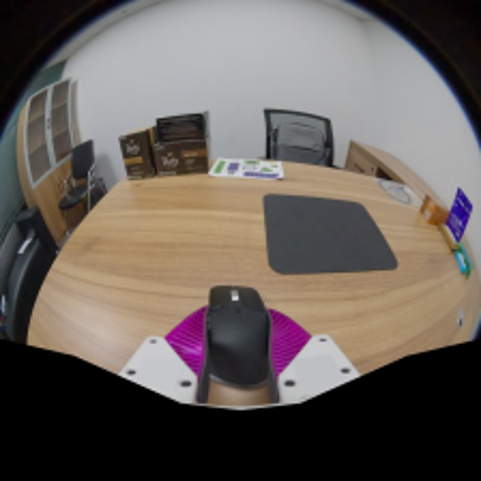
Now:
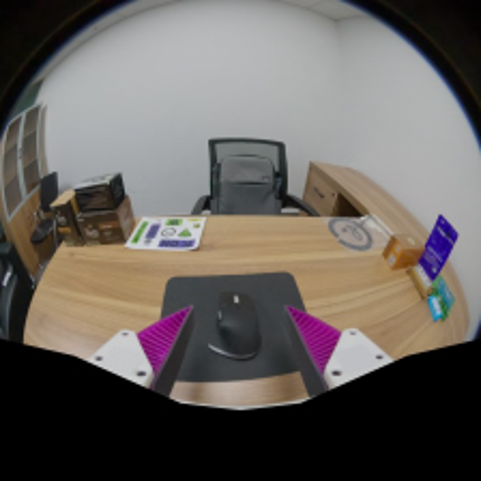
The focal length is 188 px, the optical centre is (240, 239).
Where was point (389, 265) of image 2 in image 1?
[425, 218]
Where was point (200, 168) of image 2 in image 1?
[246, 139]
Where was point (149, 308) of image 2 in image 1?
[250, 215]
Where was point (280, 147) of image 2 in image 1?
[326, 122]
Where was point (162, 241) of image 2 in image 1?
[246, 173]
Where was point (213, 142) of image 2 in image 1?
[268, 112]
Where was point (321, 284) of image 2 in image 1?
[383, 215]
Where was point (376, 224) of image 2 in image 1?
[412, 191]
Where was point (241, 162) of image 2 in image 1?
[296, 129]
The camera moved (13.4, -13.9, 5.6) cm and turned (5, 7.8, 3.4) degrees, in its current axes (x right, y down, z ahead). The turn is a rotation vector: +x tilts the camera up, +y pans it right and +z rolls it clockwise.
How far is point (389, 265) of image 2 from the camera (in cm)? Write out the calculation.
Same point in image 1: (425, 218)
Lens distortion: too large to triangulate
Estimated depth ≈ 40.6 cm
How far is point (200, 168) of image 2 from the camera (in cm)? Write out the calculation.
Same point in image 1: (246, 139)
Lens distortion: too large to triangulate
Estimated depth ≈ 153.8 cm
